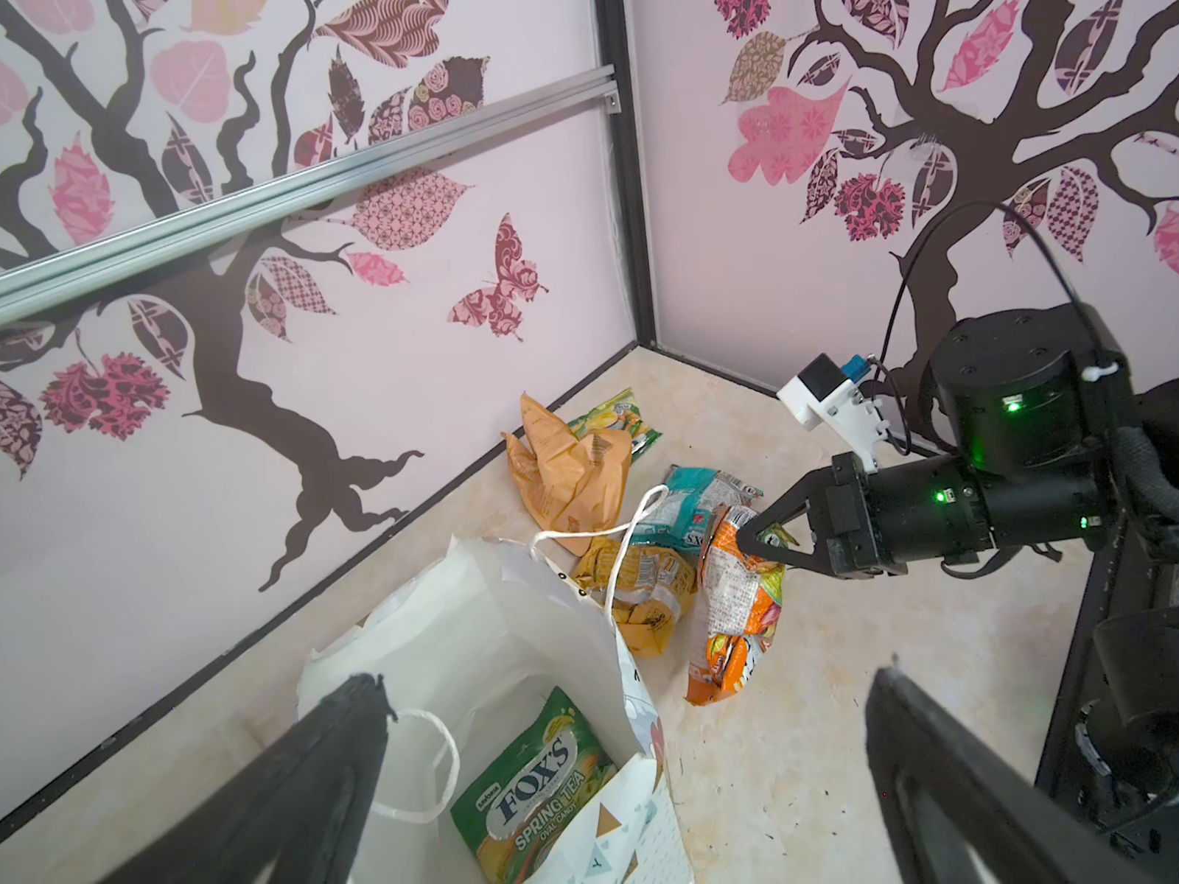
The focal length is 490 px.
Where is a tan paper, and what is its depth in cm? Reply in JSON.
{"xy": [569, 476], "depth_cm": 65.2}
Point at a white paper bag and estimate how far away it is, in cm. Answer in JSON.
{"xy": [485, 633], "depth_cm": 40.4}
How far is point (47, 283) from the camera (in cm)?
40.5
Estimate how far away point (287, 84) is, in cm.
49.7
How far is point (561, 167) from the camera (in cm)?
77.7
